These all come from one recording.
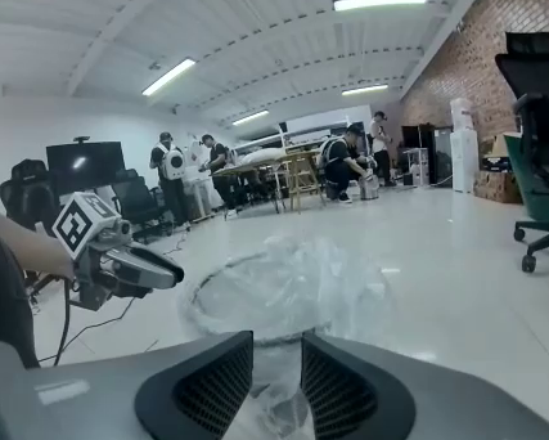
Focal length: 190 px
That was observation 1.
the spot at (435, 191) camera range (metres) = 2.43
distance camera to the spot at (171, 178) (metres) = 2.80
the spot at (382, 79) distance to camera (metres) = 4.25
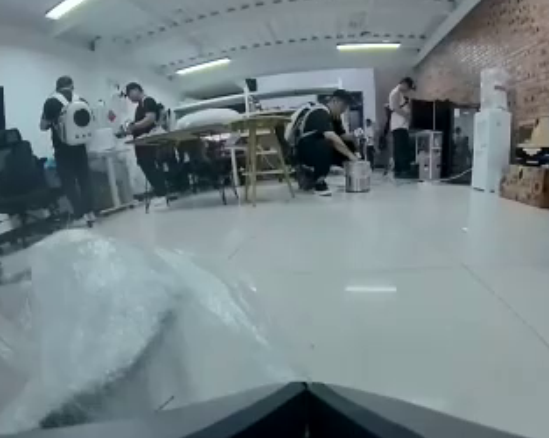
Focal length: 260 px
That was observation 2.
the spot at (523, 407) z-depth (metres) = 0.21
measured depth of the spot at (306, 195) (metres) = 2.64
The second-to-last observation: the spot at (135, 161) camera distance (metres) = 3.36
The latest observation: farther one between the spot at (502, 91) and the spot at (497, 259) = spot at (502, 91)
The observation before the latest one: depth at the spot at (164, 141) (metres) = 2.84
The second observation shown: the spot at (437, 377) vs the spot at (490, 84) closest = spot at (437, 377)
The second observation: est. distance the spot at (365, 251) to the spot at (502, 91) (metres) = 2.58
